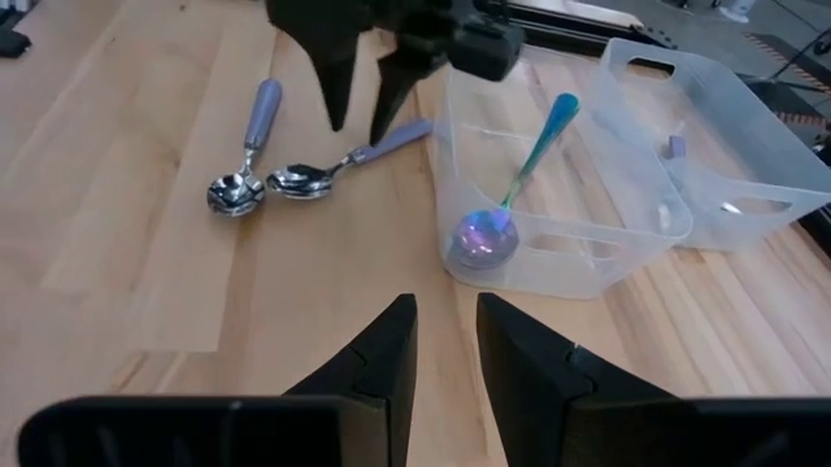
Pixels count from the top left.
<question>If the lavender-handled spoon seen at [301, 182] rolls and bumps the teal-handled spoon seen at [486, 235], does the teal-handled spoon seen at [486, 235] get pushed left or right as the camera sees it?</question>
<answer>right</answer>
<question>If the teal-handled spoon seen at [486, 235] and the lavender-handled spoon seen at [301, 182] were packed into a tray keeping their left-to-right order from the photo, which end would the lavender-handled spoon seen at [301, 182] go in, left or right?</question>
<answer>left</answer>
